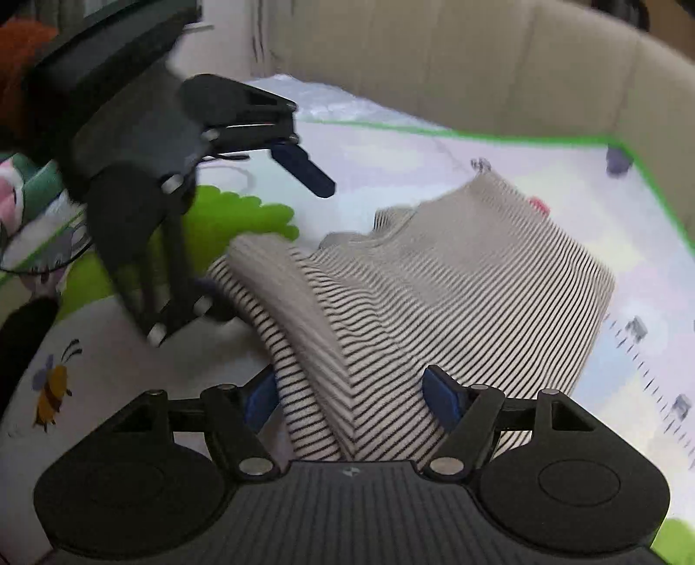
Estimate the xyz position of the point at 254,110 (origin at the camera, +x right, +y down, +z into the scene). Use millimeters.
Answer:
(-49, -94, 138)

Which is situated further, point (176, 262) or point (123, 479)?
point (176, 262)

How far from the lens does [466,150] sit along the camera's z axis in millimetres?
407

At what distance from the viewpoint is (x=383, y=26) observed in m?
0.482

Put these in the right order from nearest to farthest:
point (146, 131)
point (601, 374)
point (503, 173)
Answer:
1. point (146, 131)
2. point (601, 374)
3. point (503, 173)

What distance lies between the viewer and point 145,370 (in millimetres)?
175

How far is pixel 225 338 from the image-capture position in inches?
7.73

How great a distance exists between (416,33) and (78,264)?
65.7 cm

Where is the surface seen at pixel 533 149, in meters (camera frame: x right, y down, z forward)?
(0.278, -0.223, 0.396)

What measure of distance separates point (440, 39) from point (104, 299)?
2.116 feet

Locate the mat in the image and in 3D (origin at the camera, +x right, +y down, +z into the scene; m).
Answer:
(108, 383), at (-0.165, 0.060, 0.165)

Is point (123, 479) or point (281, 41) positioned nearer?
point (123, 479)

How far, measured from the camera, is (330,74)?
63.6cm

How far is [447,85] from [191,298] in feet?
1.909

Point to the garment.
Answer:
(456,286)

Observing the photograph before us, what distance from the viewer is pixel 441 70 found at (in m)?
0.472

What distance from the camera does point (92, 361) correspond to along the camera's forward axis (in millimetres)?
172

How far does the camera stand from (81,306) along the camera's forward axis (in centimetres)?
20.0

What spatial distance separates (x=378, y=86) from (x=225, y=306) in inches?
24.78
